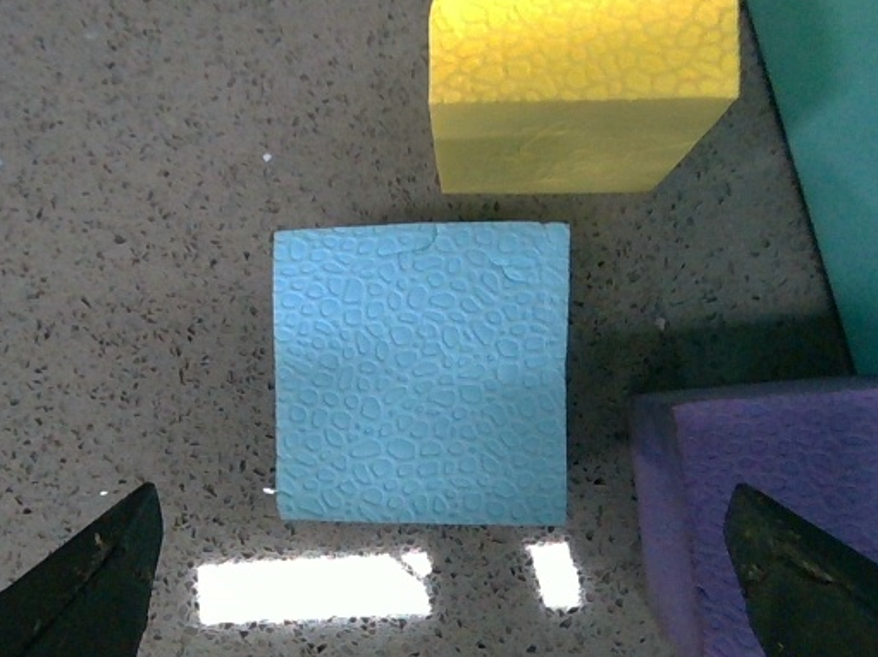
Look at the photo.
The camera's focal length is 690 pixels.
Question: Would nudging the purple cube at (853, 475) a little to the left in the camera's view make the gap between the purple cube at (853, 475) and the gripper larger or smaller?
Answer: smaller

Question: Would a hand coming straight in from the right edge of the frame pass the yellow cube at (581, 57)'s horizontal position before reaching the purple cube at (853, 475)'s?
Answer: no

